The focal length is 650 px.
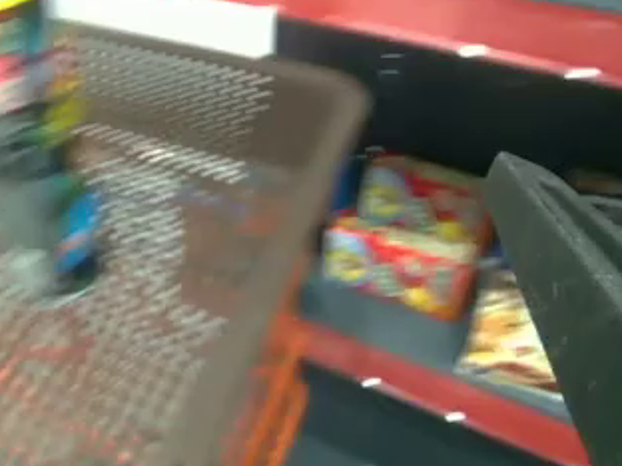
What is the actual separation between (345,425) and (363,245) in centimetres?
36.3

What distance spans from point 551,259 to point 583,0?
419 mm

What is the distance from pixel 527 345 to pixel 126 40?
470 mm

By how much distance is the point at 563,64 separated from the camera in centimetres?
48.2

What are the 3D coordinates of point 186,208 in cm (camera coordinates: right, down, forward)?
(-8.8, -1.8, 46.6)

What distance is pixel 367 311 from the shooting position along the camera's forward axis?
787 mm

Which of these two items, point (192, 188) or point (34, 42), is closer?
point (34, 42)

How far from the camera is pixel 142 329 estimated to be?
40.1 cm

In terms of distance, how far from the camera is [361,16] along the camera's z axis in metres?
0.51

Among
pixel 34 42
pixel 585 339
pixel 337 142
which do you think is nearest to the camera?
pixel 585 339

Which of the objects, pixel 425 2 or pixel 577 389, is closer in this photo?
pixel 577 389

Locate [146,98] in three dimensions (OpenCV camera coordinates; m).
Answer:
(-0.130, -0.107, 0.512)

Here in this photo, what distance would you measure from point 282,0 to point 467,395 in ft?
1.49

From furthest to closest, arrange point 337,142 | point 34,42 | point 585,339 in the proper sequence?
point 337,142 → point 34,42 → point 585,339

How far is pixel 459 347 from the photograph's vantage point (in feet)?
2.53

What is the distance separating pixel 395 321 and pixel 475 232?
0.448 feet

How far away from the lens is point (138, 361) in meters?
0.39

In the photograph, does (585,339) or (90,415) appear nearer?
(585,339)

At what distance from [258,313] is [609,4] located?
321 mm

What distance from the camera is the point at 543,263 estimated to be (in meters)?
0.12

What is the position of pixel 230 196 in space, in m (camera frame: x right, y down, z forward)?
(-0.058, -0.027, 0.478)

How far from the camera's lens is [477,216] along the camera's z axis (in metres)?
0.79

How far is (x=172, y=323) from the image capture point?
40.4 cm
